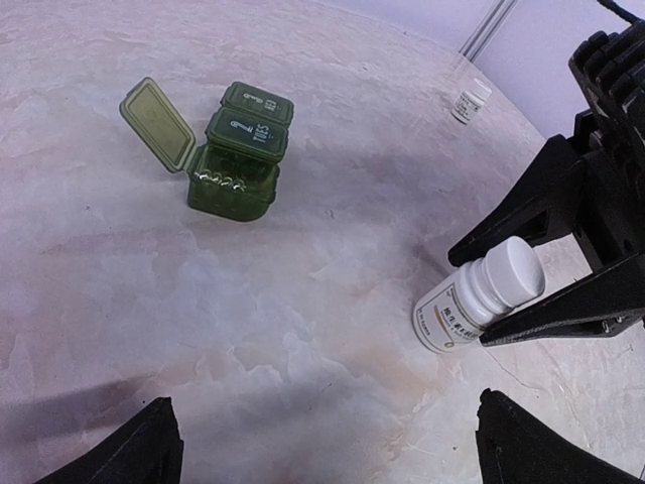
- true distance the white pill bottle at [479, 294] to the small white vial at [470, 101]: 29.9cm.
- farther of the white pill bottle at [479, 294] and the containers at [243, 151]: The containers.
- depth reading for the small white vial at [470, 101]: 35.7cm.
- the surface at [109, 400] distance from viewpoint: 10.0cm.
- the surface at [469, 254] camera depth: 15.7cm.
- the surface at [120, 268] observed depth: 12.9cm.
- the surface at [551, 112] camera depth: 58.9cm.
- lens-to-surface at [524, 293] distance: 12.6cm.
